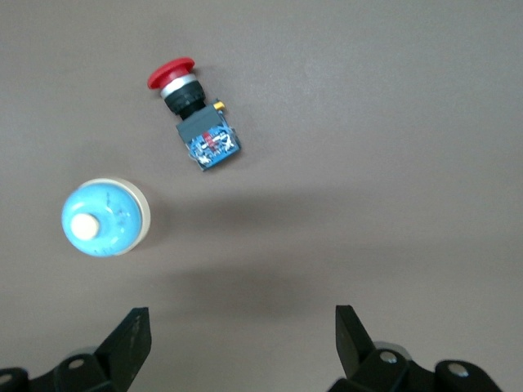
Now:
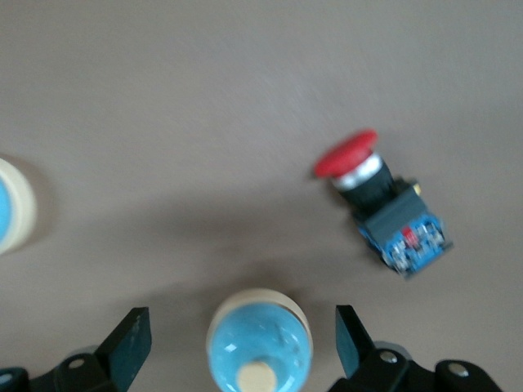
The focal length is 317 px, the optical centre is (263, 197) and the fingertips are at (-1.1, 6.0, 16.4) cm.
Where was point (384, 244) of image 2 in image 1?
[189, 144]
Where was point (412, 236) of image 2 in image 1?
[210, 139]
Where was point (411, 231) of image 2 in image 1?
[209, 135]
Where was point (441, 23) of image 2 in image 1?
out of view
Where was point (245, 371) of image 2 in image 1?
[79, 215]
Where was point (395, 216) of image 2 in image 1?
[199, 123]
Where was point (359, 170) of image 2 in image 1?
[175, 84]
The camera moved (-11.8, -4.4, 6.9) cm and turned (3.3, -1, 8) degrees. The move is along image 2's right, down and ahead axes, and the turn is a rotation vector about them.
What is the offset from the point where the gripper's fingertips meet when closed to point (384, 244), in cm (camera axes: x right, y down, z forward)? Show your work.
Match in image 1: (189, 144)
Lens distortion: small
Corrected for the turn = (189, 144) rotated by (-3.3, 1, -8) degrees = (190, 173)
Disparity in x = 190 − 384 = -194 px
Pixels from centre = 190 − 263 = -73 px
Depth = (focal length × move right − pixels from centre × move ahead) / disparity = (317 × (-11.8) − (-73) × 6.9) / (-194) = (-3740.6 − (-503.7)) / (-194) = -3236.9 / (-194) = 16.7 cm
Right of the camera = (x − centre x) × depth / focal length = (384 − 263) × 16.7 / 317 = 6.4 cm
Down from the camera = (y − centre y) × depth / focal length = (244 − 197) × 16.7 / 317 = 2.5 cm
From the fingertips = (right, down, depth) − fingertips = (6.4, 2.5, 16.7) − (-1.1, 6.0, 16.4) = (7.5, -3.5, 0.3) cm
Is that point where the fingertips would close? no
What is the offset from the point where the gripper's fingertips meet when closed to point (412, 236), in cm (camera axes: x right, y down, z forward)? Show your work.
Match in image 1: (210, 139)
Lens distortion: small
Corrected for the turn = (210, 139) rotated by (-3.3, 1, -8) degrees = (210, 165)
Disparity in x = 210 − 412 = -202 px
Pixels from centre = 210 − 263 = -53 px
Depth = (focal length × move right − pixels from centre × move ahead) / disparity = (317 × (-11.8) − (-53) × 6.9) / (-202) = (-3740.6 − (-365.7)) / (-202) = -3374.9 / (-202) = 16.7 cm
Right of the camera = (x − centre x) × depth / focal length = (412 − 263) × 16.7 / 317 = 7.8 cm
Down from the camera = (y − centre y) × depth / focal length = (236 − 197) × 16.7 / 317 = 2.1 cm
From the fingertips = (right, down, depth) − fingertips = (7.8, 2.1, 16.7) − (-1.1, 6.0, 16.4) = (8.9, -3.9, 0.3) cm
Is that point where the fingertips would close? no
